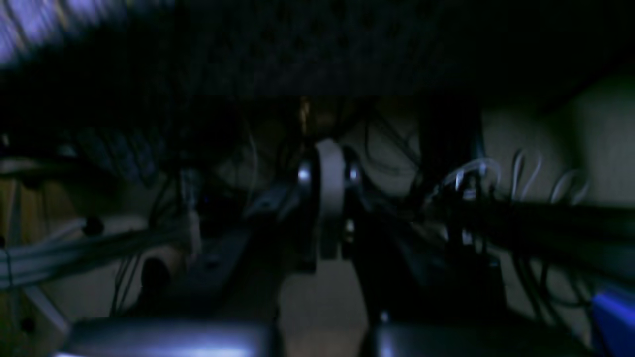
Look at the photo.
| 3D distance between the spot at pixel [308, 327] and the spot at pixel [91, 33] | 849 millimetres. |
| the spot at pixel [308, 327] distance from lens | 803 millimetres. |
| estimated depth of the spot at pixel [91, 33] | 126 millimetres. |
